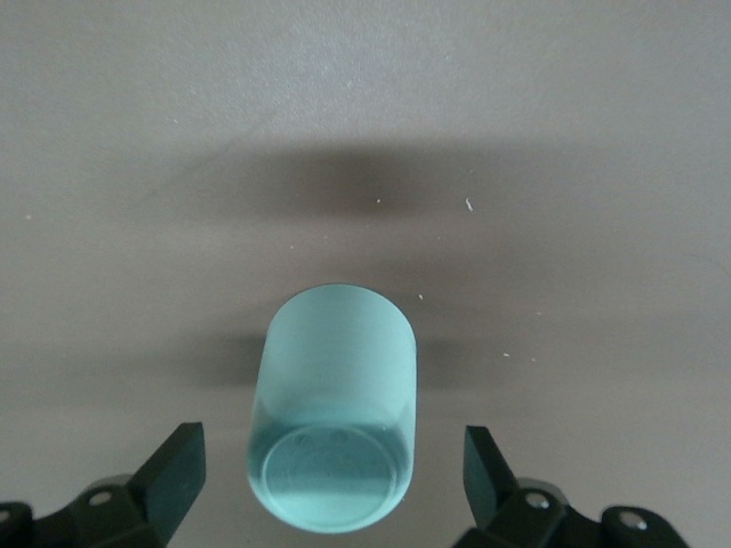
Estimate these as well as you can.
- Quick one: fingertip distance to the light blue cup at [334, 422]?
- 3.5 centimetres
